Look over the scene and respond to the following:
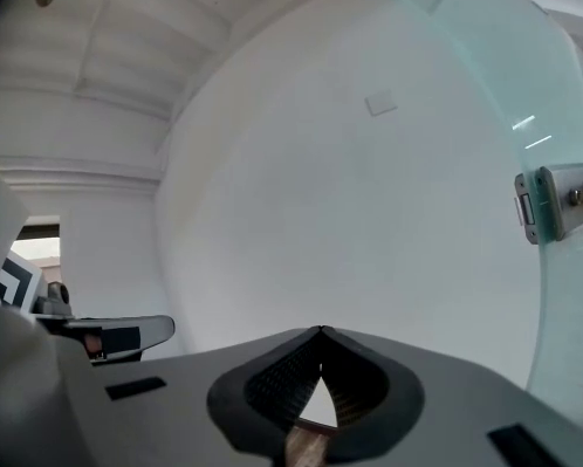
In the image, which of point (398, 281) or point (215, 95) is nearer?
point (398, 281)

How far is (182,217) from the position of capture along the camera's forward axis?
1.302m

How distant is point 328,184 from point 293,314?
0.541 m

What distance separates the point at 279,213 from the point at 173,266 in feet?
4.226

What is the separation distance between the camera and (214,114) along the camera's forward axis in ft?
3.469

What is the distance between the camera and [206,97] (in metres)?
1.159

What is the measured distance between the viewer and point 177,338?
1673 millimetres

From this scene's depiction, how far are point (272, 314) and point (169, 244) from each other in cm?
128.5

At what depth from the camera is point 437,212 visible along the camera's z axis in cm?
40.0

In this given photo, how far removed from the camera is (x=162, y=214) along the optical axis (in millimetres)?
1620

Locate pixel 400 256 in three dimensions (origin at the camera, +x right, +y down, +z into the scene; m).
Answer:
(0.327, 0.071, 0.466)

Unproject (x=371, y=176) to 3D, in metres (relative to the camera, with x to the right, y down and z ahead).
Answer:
(0.251, -0.187, 0.513)

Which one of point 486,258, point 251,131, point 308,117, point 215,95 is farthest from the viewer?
point 215,95

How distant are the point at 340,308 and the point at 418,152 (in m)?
0.584

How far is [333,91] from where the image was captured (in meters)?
0.578

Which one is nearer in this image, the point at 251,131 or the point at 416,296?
the point at 416,296

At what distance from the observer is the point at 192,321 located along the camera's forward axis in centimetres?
132.4

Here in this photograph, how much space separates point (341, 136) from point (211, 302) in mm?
1178

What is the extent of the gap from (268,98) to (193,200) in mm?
809

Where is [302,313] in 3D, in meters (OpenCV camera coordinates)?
(0.039, 0.324, 0.684)

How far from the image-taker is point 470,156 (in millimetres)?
331

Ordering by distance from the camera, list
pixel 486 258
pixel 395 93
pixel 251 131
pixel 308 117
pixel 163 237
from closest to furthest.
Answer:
pixel 486 258 → pixel 395 93 → pixel 308 117 → pixel 251 131 → pixel 163 237

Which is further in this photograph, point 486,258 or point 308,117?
point 308,117
